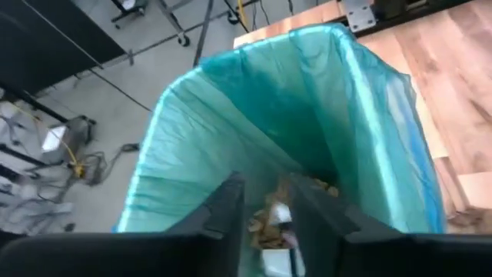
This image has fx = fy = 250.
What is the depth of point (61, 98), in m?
3.297
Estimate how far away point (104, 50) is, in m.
2.853
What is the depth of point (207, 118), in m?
0.265
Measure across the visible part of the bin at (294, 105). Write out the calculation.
Physical size ≈ 21.2 cm
Edge pixels: (149, 127), (421, 128)
Size in pixels = √((421 − 149)² + (128 − 127)²) = 272 px
